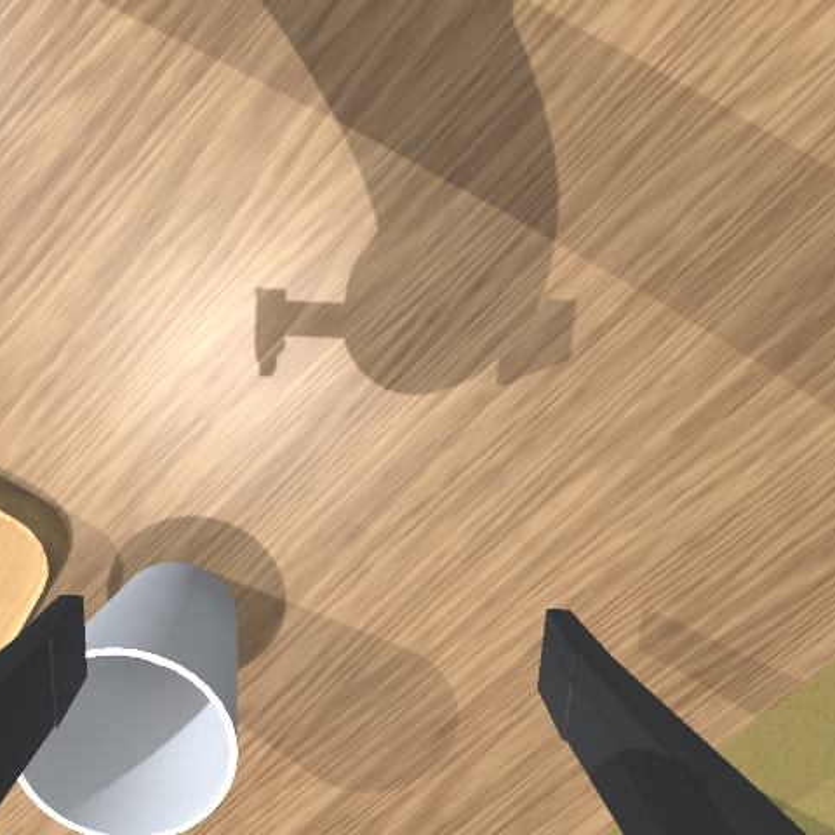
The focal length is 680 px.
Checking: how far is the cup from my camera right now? 33.5 centimeters
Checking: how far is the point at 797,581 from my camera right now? 35.5 centimeters
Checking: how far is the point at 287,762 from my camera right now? 38.5 centimeters
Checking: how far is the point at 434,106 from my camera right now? 29.7 centimeters
